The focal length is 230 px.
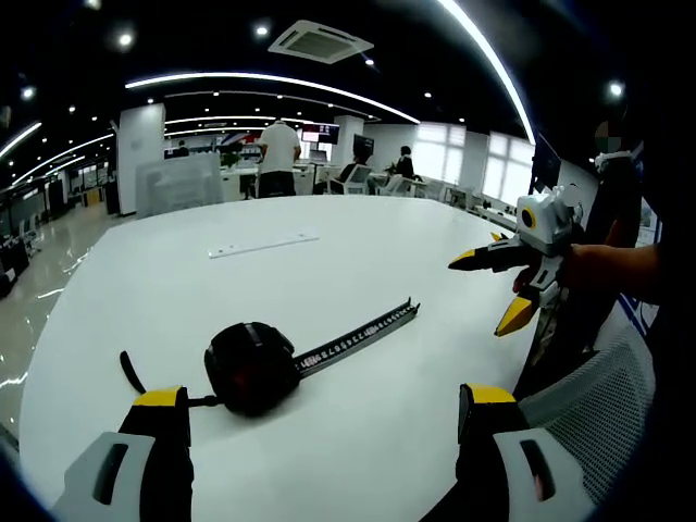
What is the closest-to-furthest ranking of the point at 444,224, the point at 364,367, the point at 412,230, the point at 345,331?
the point at 364,367
the point at 345,331
the point at 412,230
the point at 444,224

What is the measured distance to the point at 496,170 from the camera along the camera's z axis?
3.889 m

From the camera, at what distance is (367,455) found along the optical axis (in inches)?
6.31

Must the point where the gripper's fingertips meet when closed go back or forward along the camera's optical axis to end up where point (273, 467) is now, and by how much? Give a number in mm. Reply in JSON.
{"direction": "forward", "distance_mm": 26}

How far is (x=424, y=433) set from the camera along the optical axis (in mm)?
178

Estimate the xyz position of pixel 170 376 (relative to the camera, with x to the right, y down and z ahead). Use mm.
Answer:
(-193, 117, 198)

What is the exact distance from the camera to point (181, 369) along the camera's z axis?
0.694 feet

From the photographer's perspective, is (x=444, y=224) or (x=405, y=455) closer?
(x=405, y=455)

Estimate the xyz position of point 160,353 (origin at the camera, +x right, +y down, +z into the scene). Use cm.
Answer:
(-22.6, 10.0, 22.0)

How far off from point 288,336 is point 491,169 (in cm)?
573.3

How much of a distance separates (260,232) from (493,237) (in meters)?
0.914

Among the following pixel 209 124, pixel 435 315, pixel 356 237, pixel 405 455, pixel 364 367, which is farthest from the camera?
pixel 209 124

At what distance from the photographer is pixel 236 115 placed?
4.788 metres

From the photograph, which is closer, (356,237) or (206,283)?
(206,283)

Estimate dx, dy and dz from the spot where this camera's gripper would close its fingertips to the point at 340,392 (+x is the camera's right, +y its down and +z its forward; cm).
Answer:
(0.1, 6.3, 10.6)

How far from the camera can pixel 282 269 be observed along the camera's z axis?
1.436 feet

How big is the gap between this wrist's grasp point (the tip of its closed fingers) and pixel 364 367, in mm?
149

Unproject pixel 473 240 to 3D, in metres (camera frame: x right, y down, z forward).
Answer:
(0.511, -0.132, 0.747)

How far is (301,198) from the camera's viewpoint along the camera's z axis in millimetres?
1046

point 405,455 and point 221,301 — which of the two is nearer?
point 405,455

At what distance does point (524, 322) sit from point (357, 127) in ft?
23.264

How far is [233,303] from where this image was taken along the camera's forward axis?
1.084 feet

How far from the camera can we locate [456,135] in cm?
440.2

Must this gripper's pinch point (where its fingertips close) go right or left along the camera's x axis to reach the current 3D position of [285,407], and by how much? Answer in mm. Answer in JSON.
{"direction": "left", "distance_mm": 54}

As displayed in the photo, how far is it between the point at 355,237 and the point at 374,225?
0.152 m

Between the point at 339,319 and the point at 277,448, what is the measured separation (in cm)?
19.9

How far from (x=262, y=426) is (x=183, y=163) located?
1.162 metres
